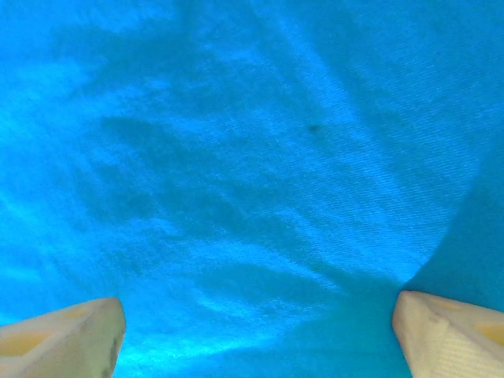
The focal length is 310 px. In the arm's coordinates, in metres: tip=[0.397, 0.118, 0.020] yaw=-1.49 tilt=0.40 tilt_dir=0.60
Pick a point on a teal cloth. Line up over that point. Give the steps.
Teal cloth: at (246, 168)
Going straight down, the gripper lands at: (260, 309)
Gap right in the picture: about -0.003 m
Gap up in the picture: about 0.042 m
Picture right, in the arm's axes = (cos(yaw), sin(yaw)) = (cos(-1.49), sin(-1.49)) = (0.081, -0.997)
Picture up, in the arm's axes = (-sin(yaw), cos(yaw)) = (0.997, 0.081)
Move = gap right * picture right + gap up * picture up = -0.003 * (0.081, -0.997) + 0.042 * (0.997, 0.081) = (0.042, 0.006) m
Goal = tip + move = (0.397, 0.118) + (0.042, 0.006) = (0.439, 0.124) m
Distance to move = sqrt(0.042^2 + 0.006^2) = 0.042 m
Lined up already (within 0.02 m)? 0.042 >= 0.02, so no
